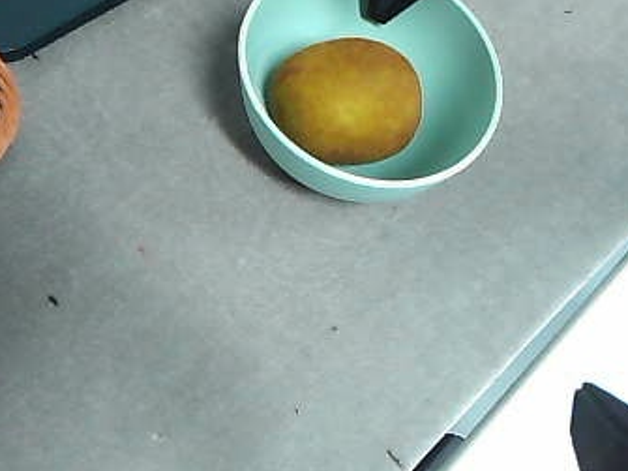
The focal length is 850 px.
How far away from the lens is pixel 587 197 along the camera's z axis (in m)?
0.44

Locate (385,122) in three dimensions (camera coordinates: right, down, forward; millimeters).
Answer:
(32, -50, 377)

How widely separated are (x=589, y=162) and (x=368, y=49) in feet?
0.46

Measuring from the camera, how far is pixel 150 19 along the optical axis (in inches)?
16.47

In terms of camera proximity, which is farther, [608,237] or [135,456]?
[608,237]

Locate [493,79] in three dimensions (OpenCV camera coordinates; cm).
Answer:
(8.1, -7.0, 38.4)

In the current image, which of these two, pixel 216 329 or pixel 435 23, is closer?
pixel 216 329

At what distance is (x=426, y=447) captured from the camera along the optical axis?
14.47 inches

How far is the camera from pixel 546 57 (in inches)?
18.36

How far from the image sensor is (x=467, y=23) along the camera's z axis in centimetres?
39.5

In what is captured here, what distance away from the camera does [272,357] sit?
1.205ft

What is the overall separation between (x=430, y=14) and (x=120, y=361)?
0.703ft

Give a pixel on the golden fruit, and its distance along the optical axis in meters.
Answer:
(343,100), 0.370 meters

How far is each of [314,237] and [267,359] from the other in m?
0.06

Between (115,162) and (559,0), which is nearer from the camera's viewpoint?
(115,162)

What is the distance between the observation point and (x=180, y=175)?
390 millimetres

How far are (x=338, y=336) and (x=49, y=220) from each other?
13.6cm

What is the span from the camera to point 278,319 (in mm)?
374
